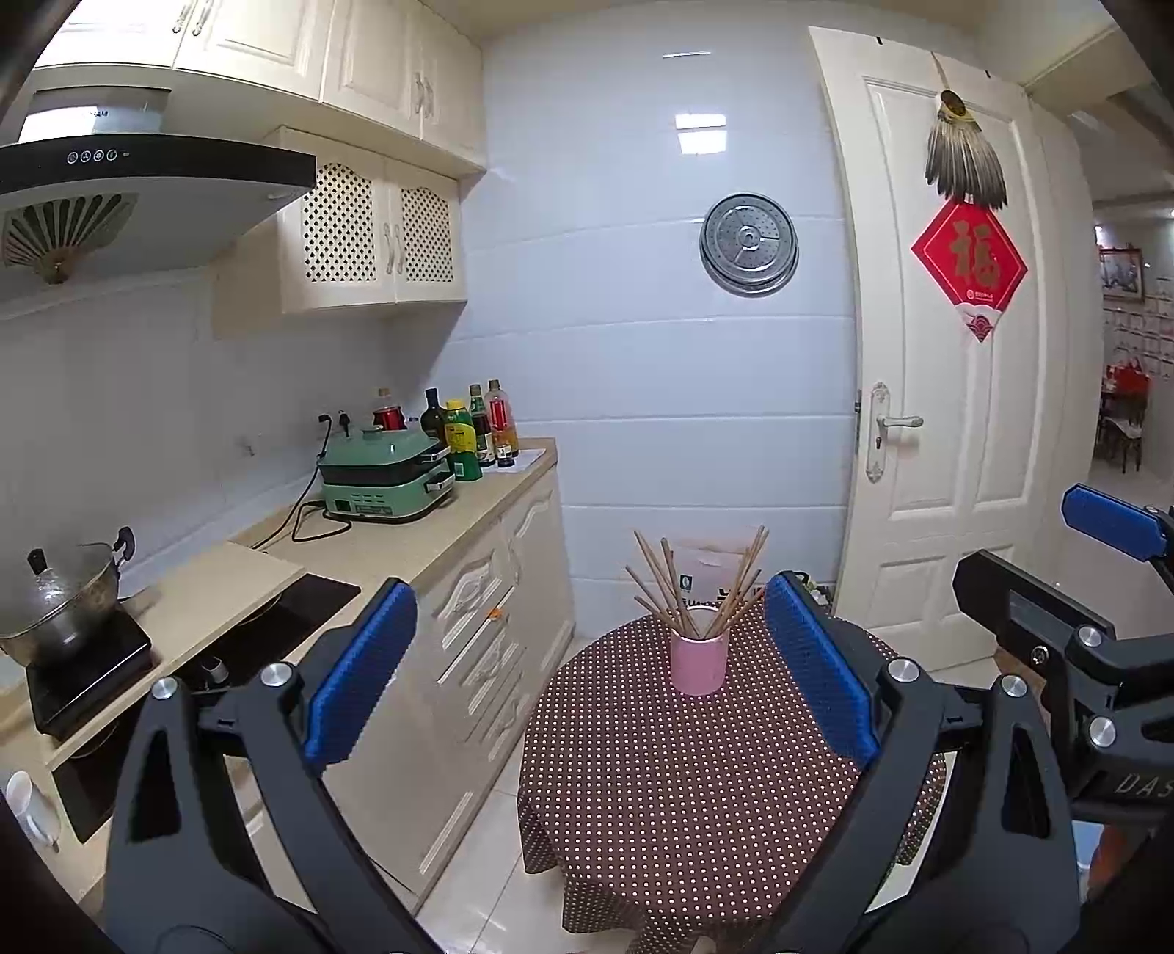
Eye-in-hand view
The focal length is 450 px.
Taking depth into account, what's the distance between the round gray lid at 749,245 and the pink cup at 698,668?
1084 millimetres.
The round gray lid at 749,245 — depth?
1116 millimetres.
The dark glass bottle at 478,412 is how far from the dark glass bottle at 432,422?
161 millimetres.
